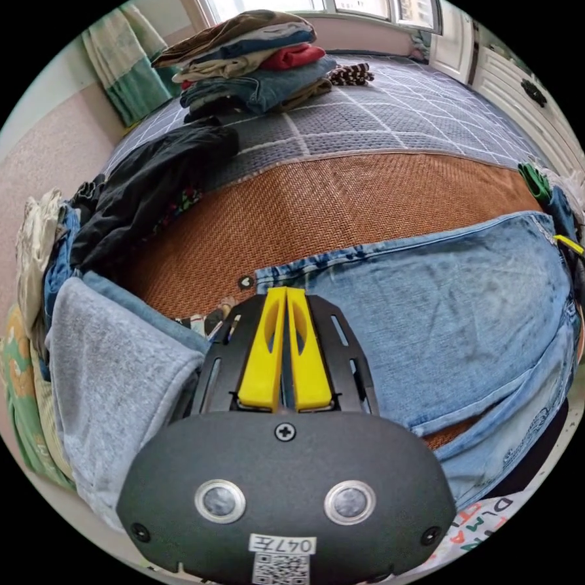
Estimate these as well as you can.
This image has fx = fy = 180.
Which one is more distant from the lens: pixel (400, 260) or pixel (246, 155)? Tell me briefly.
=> Pixel (246, 155) lies farther out.
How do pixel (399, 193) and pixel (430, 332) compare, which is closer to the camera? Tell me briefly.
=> Pixel (430, 332), I think.
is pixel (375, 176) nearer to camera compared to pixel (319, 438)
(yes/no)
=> no
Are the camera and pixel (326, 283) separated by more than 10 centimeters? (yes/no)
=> yes
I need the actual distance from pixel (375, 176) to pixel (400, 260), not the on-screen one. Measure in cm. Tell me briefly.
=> The distance is about 14.5 centimeters.
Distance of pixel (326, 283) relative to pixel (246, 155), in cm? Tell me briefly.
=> Roughly 27.3 centimeters in a straight line.
